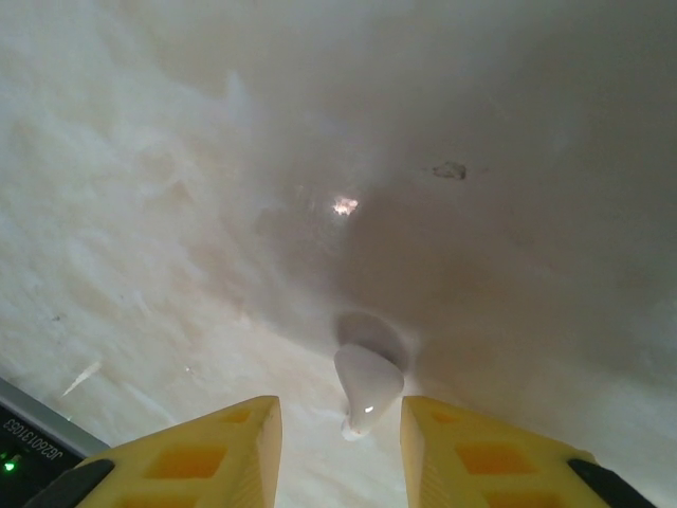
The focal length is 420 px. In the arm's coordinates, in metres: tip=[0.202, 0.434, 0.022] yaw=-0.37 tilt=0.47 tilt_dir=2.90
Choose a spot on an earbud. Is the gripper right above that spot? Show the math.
Earbud: at (367, 383)
Where the gripper would land: (351, 398)
Offset right in the image ≈ 0.004 m
Offset up in the image ≈ 0.005 m
Image right, in the arm's axes = (cos(yaw), sin(yaw)) = (cos(-0.37), sin(-0.37)) = (0.932, -0.362)
Image up, in the arm's axes = (-sin(yaw), cos(yaw)) = (0.362, 0.932)
Move = offset right × image right + offset up × image up = 0.004 × (0.932, -0.362) + 0.005 × (0.362, 0.932) = (0.006, 0.003) m
New position = tip + move = (0.202, 0.434) + (0.006, 0.003) = (0.208, 0.437) m
Length of the move = √(0.006² + 0.003²) = 0.007 m
Lined up (within 0.02 m)? 0.007 < 0.02, so yes
